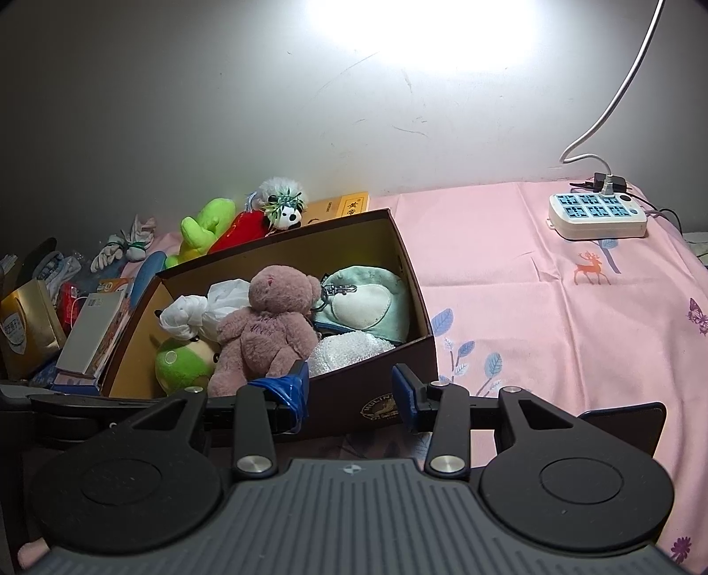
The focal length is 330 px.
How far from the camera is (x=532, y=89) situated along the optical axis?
453mm

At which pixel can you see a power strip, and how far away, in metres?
(597, 217), 0.392 metres

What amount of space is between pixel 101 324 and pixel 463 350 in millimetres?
683

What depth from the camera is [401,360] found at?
0.730 ft

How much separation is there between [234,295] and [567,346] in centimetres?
36.4

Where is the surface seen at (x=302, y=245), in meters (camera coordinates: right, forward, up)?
(-0.062, 0.397, 0.051)

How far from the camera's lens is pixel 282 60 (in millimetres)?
485

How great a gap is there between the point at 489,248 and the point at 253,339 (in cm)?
34.7

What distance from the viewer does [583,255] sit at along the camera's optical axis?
393mm

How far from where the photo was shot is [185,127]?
582 mm

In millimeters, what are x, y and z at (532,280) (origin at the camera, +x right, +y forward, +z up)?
(229, 380, 9)

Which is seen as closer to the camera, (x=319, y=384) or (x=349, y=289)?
(x=319, y=384)

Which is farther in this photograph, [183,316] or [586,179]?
[586,179]

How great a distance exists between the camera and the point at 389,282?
0.347 m

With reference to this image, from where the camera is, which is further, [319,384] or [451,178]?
[451,178]

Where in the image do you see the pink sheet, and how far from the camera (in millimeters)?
(530, 288), 372 millimeters

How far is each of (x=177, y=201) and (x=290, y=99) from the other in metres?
0.385

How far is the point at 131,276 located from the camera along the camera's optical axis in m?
0.667

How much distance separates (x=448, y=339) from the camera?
13.94 inches
